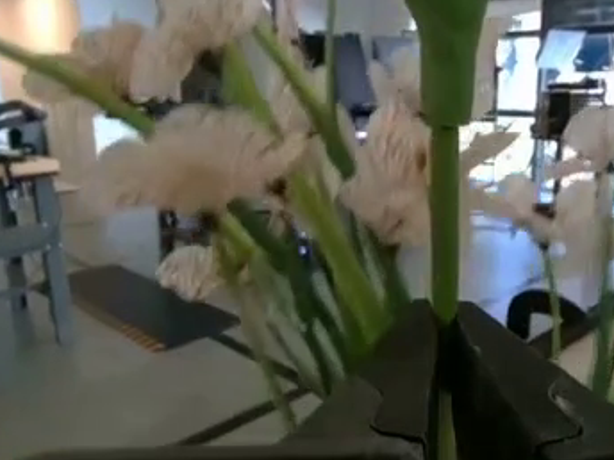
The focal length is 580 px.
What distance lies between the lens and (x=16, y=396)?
2.396m

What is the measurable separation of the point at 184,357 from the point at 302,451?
9.070 ft

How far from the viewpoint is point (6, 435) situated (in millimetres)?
2129

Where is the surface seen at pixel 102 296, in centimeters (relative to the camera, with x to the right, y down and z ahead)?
(-114.7, 38.3, 348.8)

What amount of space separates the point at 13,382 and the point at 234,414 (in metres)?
0.976

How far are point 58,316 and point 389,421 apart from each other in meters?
3.168

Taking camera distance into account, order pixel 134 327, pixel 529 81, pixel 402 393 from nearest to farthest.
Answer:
1. pixel 402 393
2. pixel 134 327
3. pixel 529 81

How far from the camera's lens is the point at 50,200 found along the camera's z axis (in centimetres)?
286.2

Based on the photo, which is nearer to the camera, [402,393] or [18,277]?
[402,393]

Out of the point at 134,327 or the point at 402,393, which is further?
the point at 134,327

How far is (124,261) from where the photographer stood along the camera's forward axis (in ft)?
13.319

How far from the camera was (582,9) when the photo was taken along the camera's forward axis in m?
4.057

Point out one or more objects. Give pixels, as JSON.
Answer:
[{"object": "stem", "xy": [441, 205]}]

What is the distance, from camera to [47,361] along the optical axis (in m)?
2.711

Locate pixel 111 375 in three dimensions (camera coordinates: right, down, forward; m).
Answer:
(-0.804, 0.609, 2.549)

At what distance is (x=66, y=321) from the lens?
2.997m

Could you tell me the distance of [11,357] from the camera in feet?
9.067
